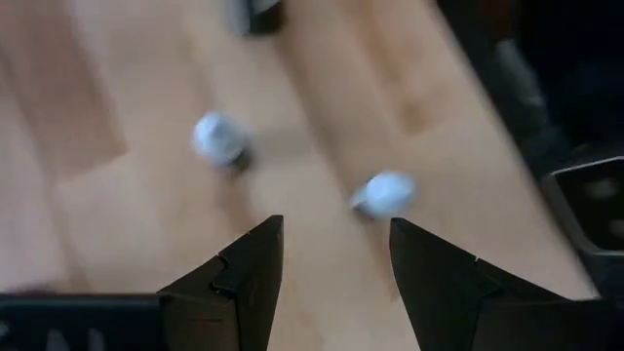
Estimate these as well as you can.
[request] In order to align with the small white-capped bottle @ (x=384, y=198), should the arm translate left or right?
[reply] right
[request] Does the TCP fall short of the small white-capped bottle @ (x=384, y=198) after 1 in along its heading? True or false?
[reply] false
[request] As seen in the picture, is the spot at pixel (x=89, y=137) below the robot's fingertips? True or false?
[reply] false
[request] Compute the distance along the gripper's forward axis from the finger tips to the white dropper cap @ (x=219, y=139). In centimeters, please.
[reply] 1.7 cm
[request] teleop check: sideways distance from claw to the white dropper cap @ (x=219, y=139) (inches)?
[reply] left: 1.8 in
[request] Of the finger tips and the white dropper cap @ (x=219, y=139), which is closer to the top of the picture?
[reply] the white dropper cap @ (x=219, y=139)
